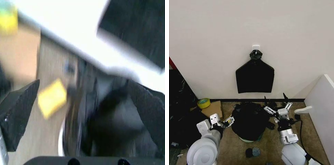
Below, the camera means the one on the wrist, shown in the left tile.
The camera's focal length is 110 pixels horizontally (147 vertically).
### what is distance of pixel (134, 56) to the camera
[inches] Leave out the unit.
18

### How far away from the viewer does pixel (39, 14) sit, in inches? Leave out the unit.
18

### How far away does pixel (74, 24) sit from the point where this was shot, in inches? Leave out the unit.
18

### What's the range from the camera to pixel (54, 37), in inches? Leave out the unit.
21

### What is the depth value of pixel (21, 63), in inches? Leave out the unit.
16

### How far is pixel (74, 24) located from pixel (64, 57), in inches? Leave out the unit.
6

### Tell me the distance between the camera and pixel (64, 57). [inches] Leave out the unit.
22

